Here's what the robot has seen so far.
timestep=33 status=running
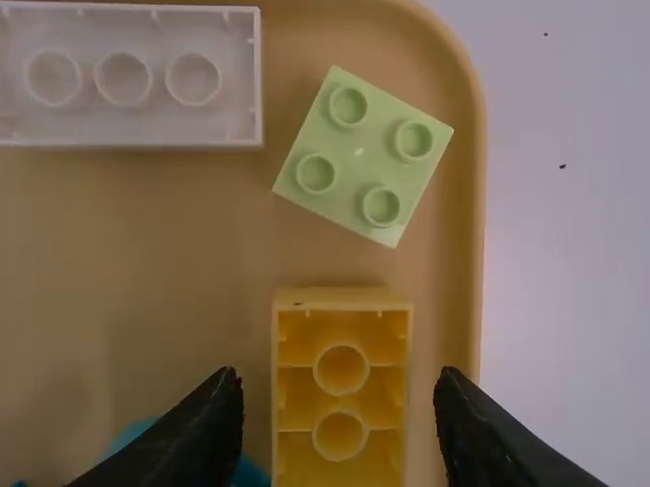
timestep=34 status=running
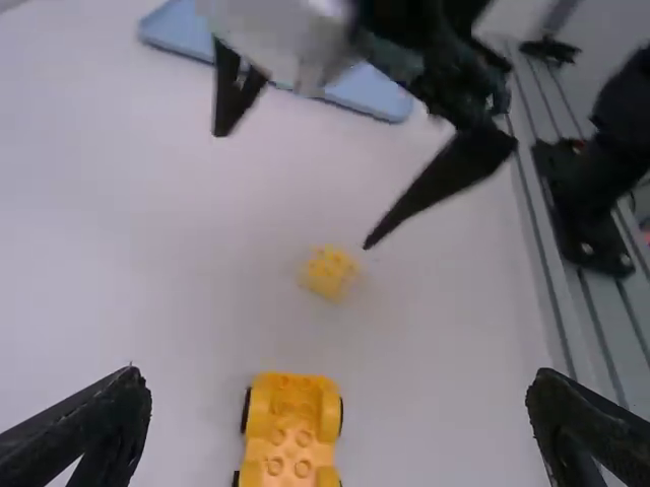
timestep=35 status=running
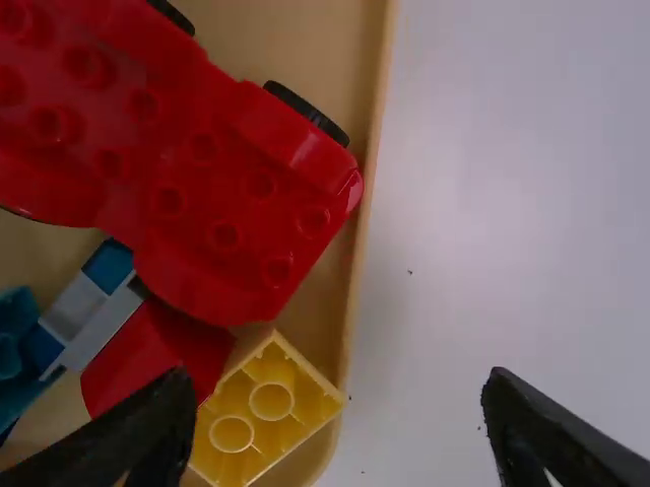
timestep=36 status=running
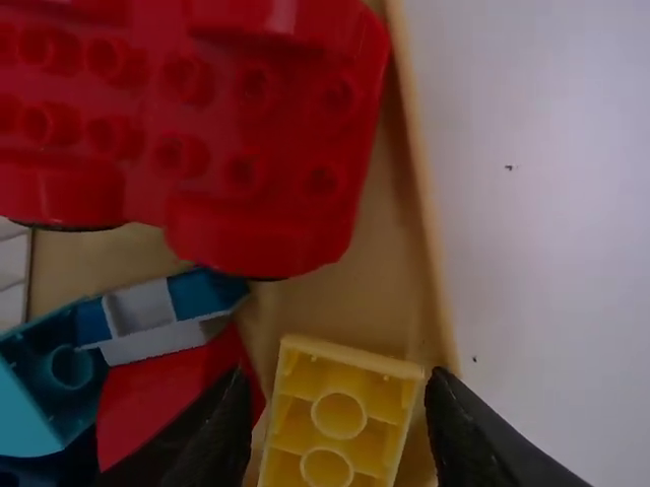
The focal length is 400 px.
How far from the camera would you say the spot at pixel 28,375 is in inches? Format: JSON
{"value_in": 3.8}
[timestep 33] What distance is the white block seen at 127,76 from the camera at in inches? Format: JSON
{"value_in": 3.7}
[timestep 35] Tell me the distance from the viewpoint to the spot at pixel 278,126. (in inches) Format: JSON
{"value_in": 3.5}
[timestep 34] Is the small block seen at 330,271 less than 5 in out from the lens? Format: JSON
{"value": false}
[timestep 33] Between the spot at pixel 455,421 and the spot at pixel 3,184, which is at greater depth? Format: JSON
{"value": "spot at pixel 3,184"}
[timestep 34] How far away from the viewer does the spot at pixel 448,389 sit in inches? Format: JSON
{"value_in": 11.9}
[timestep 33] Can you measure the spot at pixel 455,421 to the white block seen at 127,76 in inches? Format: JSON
{"value_in": 4.2}
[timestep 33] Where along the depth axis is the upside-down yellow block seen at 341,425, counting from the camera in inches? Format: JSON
{"value_in": 3.8}
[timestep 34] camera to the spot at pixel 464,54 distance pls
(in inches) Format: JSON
{"value_in": 5.6}
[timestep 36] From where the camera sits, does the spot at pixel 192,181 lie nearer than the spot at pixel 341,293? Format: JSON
{"value": true}
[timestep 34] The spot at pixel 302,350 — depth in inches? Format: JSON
{"value_in": 11.6}
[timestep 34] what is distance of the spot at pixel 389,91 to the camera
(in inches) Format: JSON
{"value_in": 22.0}
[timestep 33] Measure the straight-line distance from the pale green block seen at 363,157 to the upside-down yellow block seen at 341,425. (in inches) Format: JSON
{"value_in": 2.5}
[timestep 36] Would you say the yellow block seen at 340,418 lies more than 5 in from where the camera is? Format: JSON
{"value": false}
